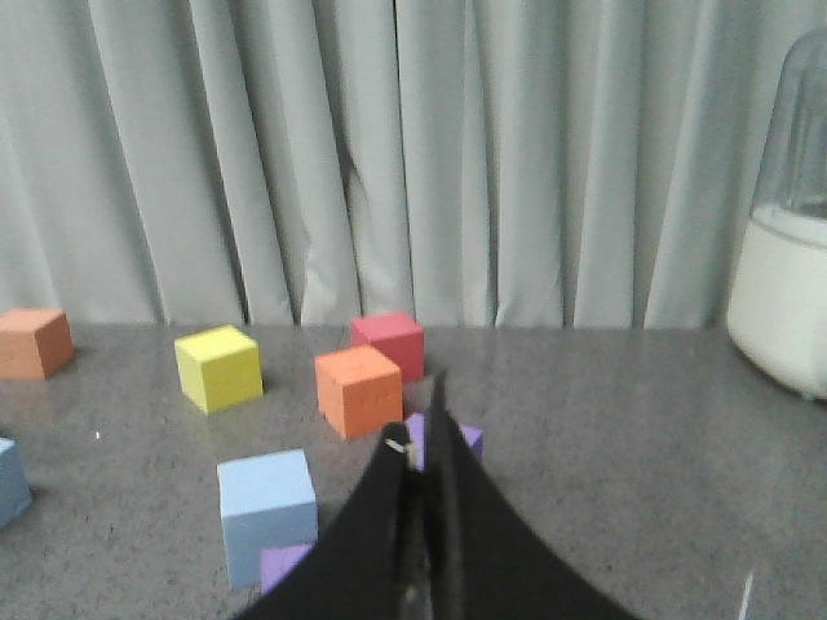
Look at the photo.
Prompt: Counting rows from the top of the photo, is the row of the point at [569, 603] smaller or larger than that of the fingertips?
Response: larger

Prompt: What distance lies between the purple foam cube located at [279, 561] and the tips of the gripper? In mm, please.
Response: 289

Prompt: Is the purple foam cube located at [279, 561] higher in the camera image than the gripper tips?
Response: no

